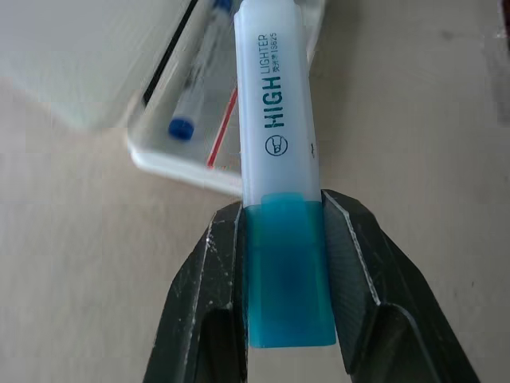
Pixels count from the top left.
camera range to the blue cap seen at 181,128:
17.6 cm.
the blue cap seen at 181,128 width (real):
1.4 cm.
